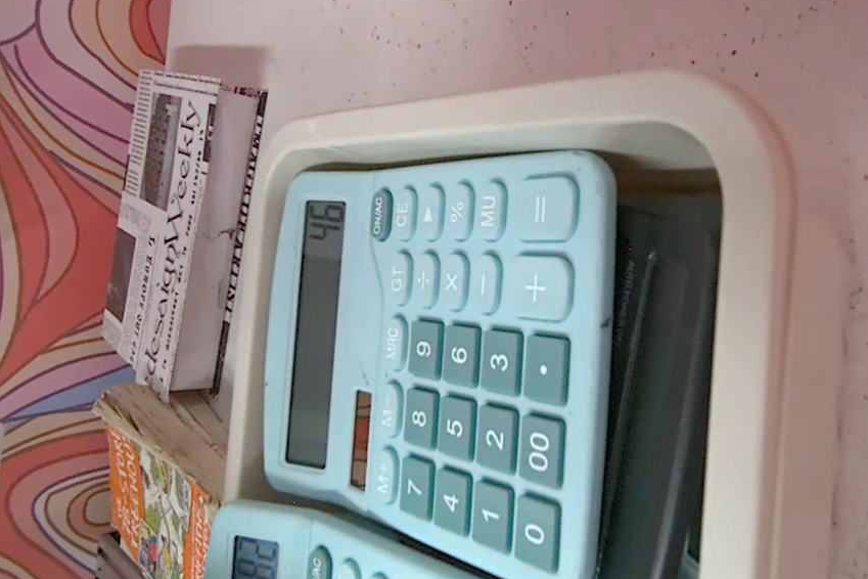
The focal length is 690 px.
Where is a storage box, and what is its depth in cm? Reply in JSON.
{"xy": [198, 121], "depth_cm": 57.2}
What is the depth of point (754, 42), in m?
0.298
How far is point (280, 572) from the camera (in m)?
0.270
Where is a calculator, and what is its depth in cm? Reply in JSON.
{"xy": [437, 359], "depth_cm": 23.2}
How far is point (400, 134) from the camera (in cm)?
23.2
